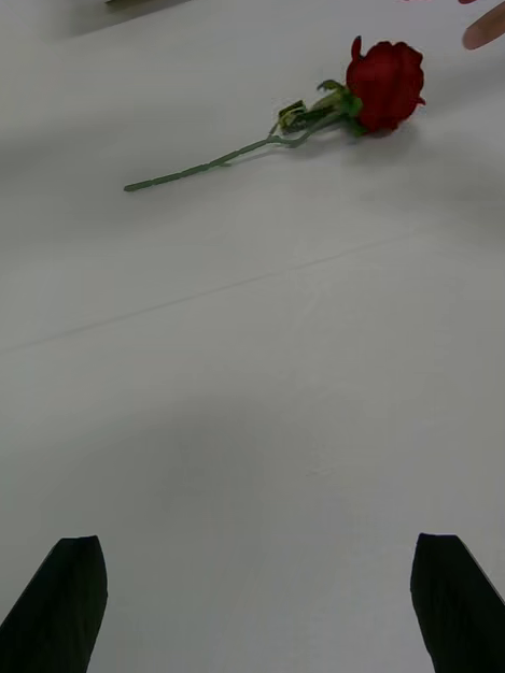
The spot at pixel 384,44 sits 0.381 metres from the camera.
In this image, the depth of the spot at pixel 389,90 is roughly 0.382 metres.
The spot at pixel 242,80 lies at roughly 0.495 metres from the camera.
Straight-line distance, the spot at pixel 442,375 to the spot at pixel 242,80: 0.403 metres.
From where the picture was taken, the spot at pixel 368,12 is about 0.509 metres away.
Seen from the camera, of the spot at pixel 442,375 and the spot at pixel 173,257 the further one is the spot at pixel 173,257.
The spot at pixel 384,44 lies at a distance from the spot at pixel 389,90 of about 0.042 metres.
